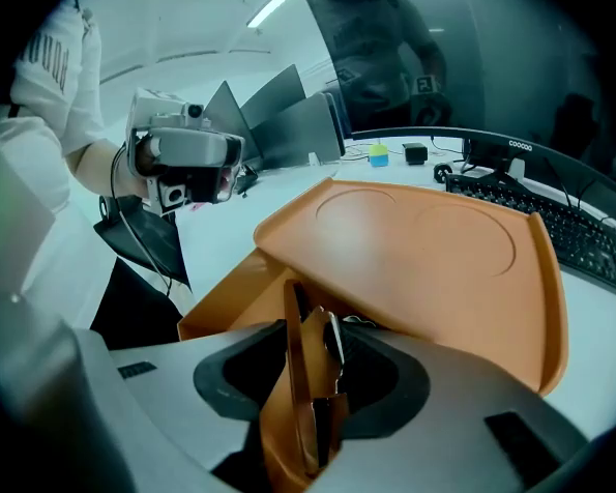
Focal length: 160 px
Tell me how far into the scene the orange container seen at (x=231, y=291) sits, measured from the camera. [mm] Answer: Approx. 164 millimeters.
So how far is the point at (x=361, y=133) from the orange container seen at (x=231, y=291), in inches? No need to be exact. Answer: Approx. 14 inches.
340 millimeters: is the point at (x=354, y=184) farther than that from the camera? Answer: No.
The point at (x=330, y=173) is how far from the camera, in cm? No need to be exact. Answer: Approx. 48 centimeters.
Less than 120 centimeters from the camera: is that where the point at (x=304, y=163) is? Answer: Yes.
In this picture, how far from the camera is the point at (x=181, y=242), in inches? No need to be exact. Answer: Approx. 19 inches.
